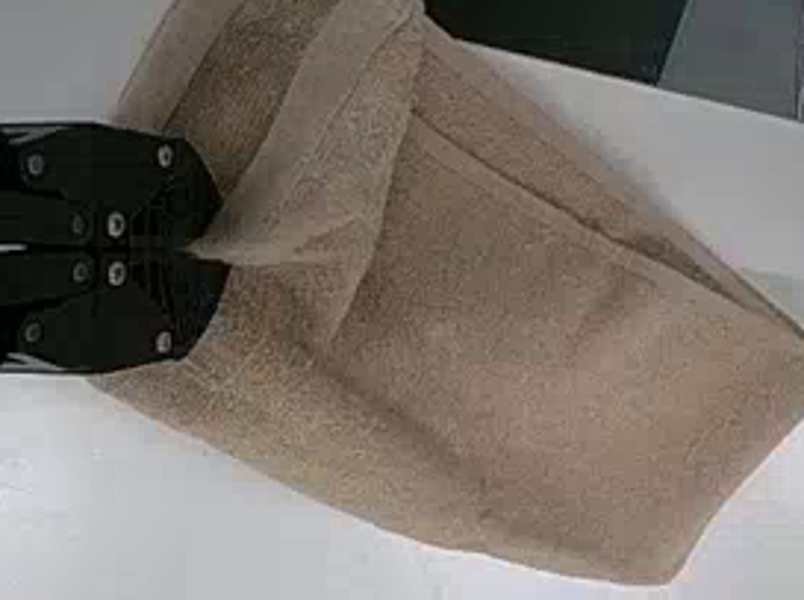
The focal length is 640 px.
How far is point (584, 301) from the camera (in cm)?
29.3
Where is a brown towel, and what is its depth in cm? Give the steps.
Position in the image: (490, 363)
Endpoints: (265, 471), (556, 127)
Span in pixels = sqrt((556 - 265)^2 + (471 - 127)^2) = 451 px
True span ≈ 19.1 cm
Distance from the camera = focal length * true span / span in pixels = 640 * 19.1 / 451 = 27.1 cm
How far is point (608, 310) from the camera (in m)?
0.297
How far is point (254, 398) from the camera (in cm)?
25.0
